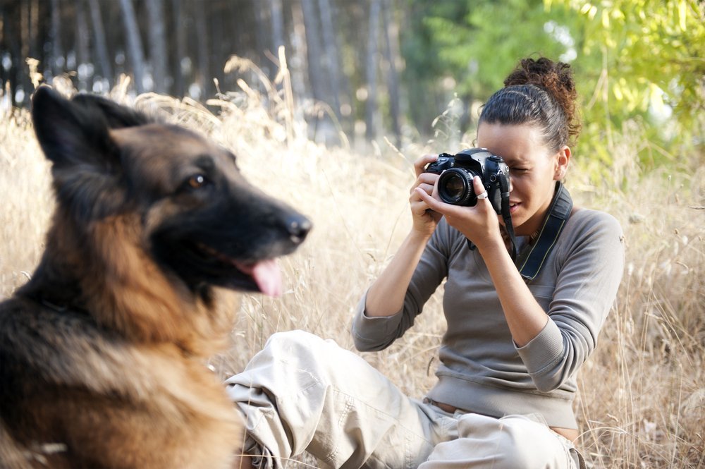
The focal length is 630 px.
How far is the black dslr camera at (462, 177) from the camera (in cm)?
213.1
